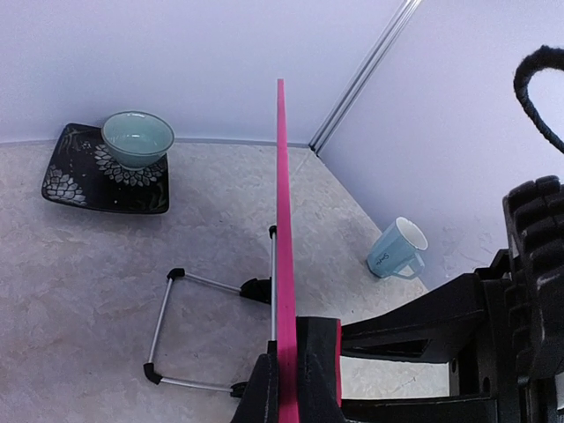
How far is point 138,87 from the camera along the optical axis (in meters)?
0.49

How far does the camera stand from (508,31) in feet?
1.61

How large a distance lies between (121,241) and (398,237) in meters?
0.46

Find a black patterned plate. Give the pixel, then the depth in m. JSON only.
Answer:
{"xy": [80, 181], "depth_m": 0.396}

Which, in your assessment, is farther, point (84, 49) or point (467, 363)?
point (84, 49)

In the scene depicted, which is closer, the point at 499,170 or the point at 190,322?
the point at 190,322

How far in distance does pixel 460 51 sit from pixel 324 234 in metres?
0.55

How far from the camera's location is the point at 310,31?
60.1cm

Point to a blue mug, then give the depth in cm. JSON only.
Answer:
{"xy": [397, 249], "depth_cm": 54.6}

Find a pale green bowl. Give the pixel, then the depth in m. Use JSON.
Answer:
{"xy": [137, 140], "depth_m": 0.473}

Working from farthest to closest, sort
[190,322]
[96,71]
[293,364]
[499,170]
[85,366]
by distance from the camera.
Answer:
[499,170] → [96,71] → [190,322] → [85,366] → [293,364]

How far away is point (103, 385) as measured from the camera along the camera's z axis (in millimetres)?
246

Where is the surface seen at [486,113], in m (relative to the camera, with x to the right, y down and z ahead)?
(0.461, -0.223, 0.576)

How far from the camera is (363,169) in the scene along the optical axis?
0.85 meters

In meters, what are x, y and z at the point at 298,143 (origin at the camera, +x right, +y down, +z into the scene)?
(0.045, -0.201, 0.894)

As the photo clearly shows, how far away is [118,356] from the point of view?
27.7cm

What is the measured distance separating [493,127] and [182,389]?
0.75 meters

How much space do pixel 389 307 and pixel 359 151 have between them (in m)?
0.46

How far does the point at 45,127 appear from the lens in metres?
0.42

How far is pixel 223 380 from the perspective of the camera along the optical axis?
31.8cm
